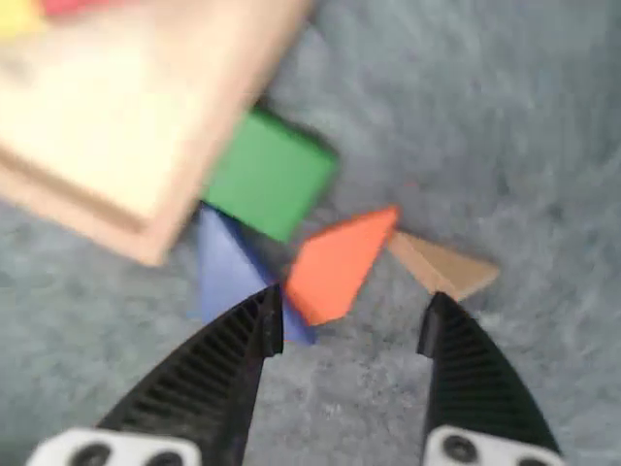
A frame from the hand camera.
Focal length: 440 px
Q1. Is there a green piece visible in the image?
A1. Yes, there is.

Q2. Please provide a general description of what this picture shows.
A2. Two dark gripper fingers extend over a mottled grey surface on which several coloured geometric pieces lie beside a shallow wooden tray.

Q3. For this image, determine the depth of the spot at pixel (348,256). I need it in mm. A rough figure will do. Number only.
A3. 163

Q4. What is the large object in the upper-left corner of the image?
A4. It is a shallow, light-coloured wooden tray with a raised rim.

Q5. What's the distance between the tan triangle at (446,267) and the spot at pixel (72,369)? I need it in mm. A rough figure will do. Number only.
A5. 171

